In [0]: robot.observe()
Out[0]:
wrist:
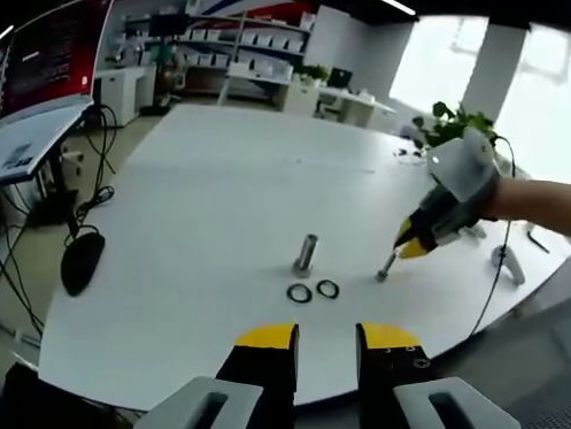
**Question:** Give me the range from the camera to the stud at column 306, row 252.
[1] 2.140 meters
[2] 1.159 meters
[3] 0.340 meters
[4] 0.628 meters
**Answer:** 3

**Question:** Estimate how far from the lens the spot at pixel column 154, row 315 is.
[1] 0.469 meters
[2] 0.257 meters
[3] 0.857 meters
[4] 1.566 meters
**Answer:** 2

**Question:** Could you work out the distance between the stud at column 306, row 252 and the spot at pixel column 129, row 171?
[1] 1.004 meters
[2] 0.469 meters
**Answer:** 2

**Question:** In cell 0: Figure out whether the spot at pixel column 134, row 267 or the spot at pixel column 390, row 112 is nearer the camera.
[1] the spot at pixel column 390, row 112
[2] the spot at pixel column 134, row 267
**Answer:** 2

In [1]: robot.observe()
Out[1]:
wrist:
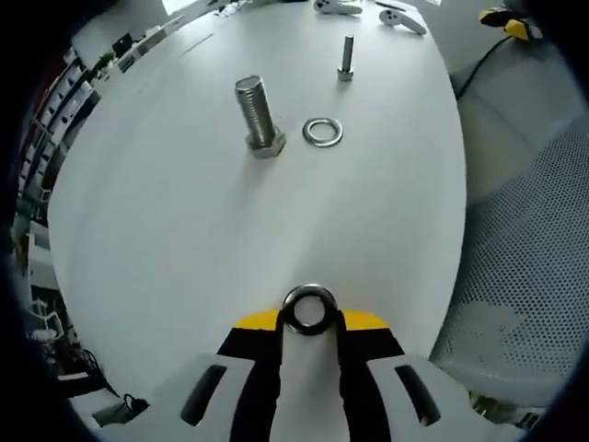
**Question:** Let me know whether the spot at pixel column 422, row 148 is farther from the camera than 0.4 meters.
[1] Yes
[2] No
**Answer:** 2

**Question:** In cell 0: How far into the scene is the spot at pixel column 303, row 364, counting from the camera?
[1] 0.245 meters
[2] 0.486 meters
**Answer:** 1

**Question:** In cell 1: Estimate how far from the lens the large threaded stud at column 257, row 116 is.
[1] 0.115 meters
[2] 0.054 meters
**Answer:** 1

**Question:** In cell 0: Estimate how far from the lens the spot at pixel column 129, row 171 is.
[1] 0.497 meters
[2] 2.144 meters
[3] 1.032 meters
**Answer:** 1

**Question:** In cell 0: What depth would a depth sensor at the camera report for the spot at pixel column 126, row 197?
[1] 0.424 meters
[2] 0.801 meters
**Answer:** 1

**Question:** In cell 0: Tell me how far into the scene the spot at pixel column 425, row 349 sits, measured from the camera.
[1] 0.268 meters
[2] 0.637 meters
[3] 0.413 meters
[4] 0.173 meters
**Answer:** 1

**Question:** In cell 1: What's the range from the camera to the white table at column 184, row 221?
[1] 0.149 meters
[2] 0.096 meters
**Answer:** 1

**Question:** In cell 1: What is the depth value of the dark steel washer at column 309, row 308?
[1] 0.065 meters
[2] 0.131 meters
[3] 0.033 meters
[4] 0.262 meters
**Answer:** 2

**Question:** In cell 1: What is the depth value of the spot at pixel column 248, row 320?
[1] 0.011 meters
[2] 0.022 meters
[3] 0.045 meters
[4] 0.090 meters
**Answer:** 4

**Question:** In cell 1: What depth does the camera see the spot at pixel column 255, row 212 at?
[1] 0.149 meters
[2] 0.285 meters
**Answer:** 1

